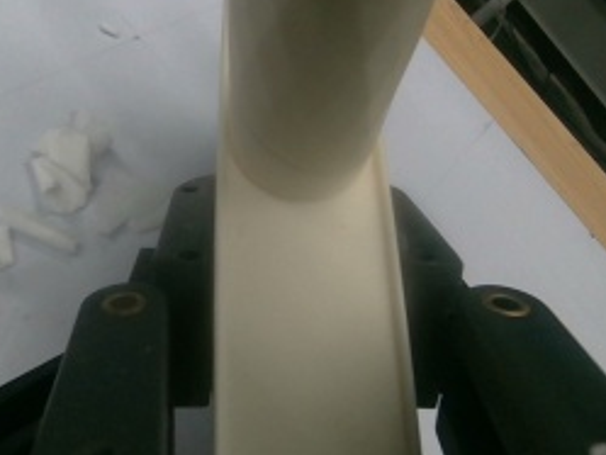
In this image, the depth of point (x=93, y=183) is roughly 159 millimeters.
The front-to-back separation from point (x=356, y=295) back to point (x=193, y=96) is 113 millimeters.
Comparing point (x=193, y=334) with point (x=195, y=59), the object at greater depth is point (x=195, y=59).
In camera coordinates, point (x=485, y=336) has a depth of 70 millimeters.
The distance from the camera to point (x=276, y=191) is 88 millimeters.
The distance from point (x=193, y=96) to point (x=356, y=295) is 136 millimeters.
